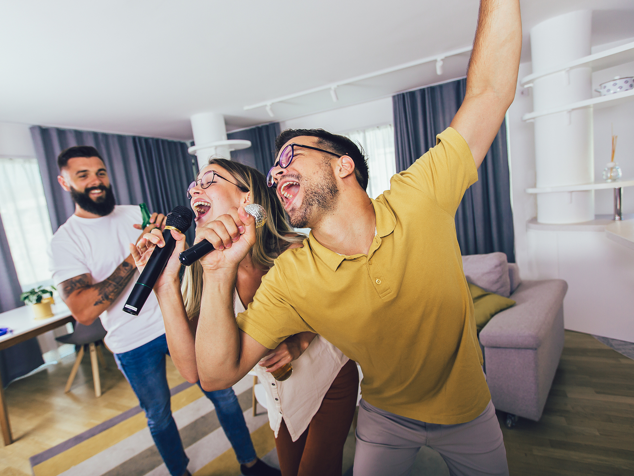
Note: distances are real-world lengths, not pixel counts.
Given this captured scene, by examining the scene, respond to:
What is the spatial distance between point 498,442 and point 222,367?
0.90 metres

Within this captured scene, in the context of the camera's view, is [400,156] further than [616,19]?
Yes

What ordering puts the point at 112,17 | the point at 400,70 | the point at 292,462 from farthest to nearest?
the point at 400,70, the point at 112,17, the point at 292,462

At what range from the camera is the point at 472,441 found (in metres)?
1.06

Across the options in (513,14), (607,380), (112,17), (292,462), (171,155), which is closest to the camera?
(513,14)

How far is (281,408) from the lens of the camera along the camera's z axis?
4.00ft

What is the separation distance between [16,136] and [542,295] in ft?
18.0

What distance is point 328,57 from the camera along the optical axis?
3021 mm

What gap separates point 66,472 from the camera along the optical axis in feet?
6.89

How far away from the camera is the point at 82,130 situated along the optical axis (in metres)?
4.26

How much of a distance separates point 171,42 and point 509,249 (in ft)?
13.9

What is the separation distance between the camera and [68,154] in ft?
6.45

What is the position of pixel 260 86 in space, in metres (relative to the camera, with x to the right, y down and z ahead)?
(-0.60, -1.62, 3.53)

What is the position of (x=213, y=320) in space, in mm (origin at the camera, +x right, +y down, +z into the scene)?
(-285, 225, 900)

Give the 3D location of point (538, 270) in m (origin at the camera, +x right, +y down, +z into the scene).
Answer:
(2.17, 0.32, 3.35)

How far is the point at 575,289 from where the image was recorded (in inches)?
122

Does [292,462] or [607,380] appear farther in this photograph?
[607,380]

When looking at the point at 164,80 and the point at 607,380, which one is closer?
the point at 607,380

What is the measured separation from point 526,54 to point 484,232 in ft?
6.57

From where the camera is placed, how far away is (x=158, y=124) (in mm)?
4489

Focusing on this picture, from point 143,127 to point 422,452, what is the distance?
4.87 meters

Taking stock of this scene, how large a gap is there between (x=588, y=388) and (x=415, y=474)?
144cm

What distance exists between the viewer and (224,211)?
54.4 inches
